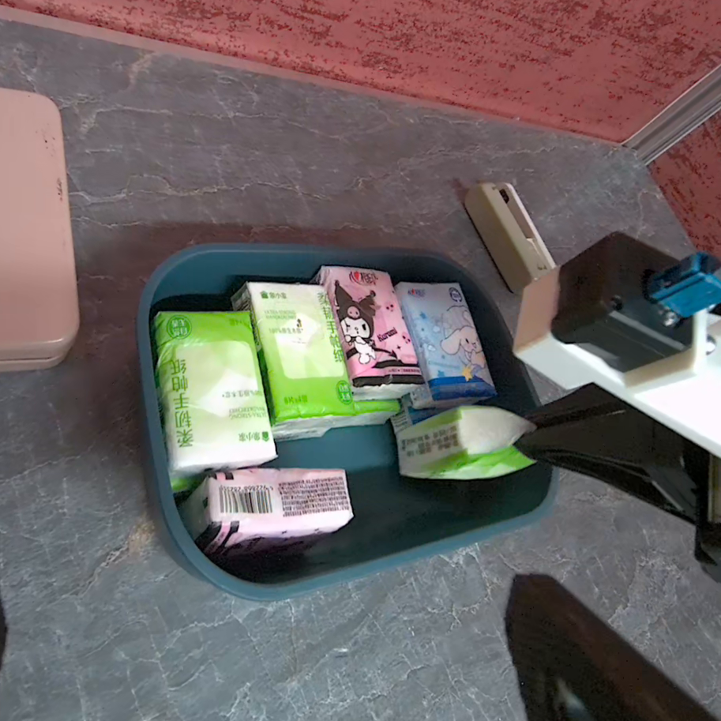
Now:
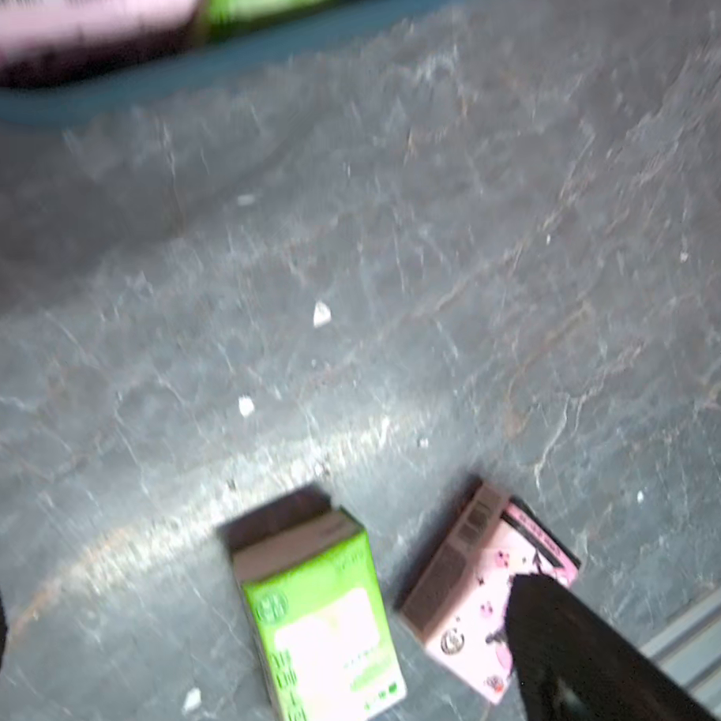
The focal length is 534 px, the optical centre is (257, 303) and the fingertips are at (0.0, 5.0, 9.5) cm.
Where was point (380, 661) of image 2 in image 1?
out of view
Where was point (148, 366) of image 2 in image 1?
out of view
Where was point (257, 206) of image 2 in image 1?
[348, 657]
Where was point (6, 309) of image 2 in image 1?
out of view
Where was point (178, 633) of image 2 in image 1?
out of view
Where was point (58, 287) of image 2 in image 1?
[204, 716]
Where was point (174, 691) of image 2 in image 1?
out of view
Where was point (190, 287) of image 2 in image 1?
out of view
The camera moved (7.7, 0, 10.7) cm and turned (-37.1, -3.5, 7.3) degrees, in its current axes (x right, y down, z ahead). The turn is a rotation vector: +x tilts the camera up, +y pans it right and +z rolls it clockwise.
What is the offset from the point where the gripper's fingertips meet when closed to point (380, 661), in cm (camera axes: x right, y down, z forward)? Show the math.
Same point in image 1: out of view, so can't triangulate
Depth by eye ≈ 21.3 cm
Right of the camera ≈ 4.9 cm
Down from the camera ≈ 13.4 cm
From the fingertips = (right, down, depth) - fingertips = (4.9, 13.4, 21.3) - (0.0, 5.0, 9.5) = (4.9, 8.4, 11.8) cm
Is that point where the fingertips would close? no
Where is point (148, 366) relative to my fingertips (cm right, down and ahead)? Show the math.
Same point in image 1: out of view, so can't triangulate
Depth by eye ≈ 20.7 cm
Right of the camera = (x - centre x) * depth / focal length = (148 - 257) * 20.7 / 534 = -4.2 cm
Down from the camera = (y - centre y) * depth / focal length = (366 - 303) * 20.7 / 534 = 2.4 cm
From the fingertips = (right, down, depth) - fingertips = (-4.2, 2.4, 20.7) - (0.0, 5.0, 9.5) = (-4.2, -2.6, 11.2) cm
Is that point where the fingertips would close? no
